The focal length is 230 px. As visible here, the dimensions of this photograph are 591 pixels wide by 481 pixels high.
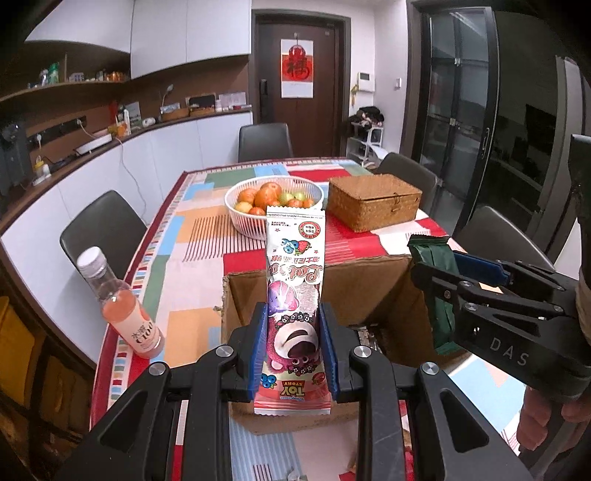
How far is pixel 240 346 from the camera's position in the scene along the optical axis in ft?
0.27

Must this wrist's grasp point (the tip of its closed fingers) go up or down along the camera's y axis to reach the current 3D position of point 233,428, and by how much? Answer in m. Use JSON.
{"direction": "down", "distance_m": 0.193}

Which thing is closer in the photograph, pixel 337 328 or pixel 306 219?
pixel 337 328

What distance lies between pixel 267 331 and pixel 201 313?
0.31 m

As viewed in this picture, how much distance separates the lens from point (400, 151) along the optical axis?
1697mm

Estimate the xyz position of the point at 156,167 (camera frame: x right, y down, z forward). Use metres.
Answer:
(-1.169, -0.722, 1.595)

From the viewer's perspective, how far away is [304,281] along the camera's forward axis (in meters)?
0.12

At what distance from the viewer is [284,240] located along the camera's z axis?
133 millimetres

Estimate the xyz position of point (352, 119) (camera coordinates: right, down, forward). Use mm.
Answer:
(595, -1332, 1955)

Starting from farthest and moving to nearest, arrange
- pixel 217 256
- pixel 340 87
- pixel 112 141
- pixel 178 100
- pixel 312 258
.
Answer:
pixel 340 87 → pixel 178 100 → pixel 112 141 → pixel 217 256 → pixel 312 258

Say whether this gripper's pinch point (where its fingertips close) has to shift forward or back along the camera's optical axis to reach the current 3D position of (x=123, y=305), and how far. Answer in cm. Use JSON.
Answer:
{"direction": "forward", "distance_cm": 10.3}

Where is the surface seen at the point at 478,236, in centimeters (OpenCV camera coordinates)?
(58.4, -4.7, 53.9)

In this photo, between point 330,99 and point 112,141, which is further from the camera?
point 330,99

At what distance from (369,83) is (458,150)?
4.011ft

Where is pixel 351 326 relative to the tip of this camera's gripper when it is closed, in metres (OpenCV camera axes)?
(0.089, 0.078, 0.192)

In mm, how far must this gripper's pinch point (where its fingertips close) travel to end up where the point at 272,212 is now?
62

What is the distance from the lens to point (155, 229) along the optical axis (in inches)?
22.84

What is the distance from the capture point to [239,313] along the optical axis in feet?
0.87

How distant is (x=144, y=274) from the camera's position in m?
0.43

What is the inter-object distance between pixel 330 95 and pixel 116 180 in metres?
2.14

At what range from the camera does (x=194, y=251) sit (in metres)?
0.50

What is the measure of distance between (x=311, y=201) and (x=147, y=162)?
5.055 ft

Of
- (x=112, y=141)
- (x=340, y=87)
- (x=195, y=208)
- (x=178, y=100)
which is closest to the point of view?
(x=195, y=208)

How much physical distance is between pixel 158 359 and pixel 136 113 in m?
2.27

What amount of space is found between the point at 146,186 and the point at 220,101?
988 millimetres

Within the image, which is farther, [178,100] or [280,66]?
[280,66]

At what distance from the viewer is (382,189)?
1.855ft
